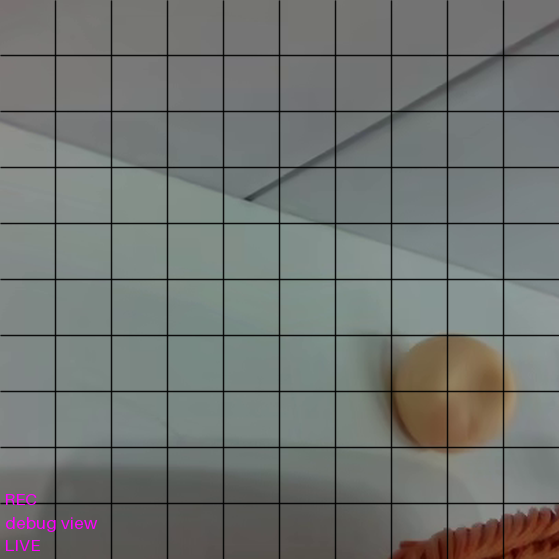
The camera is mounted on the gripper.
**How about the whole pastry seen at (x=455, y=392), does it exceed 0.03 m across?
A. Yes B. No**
A.

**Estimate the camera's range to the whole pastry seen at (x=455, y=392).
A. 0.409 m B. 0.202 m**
A.

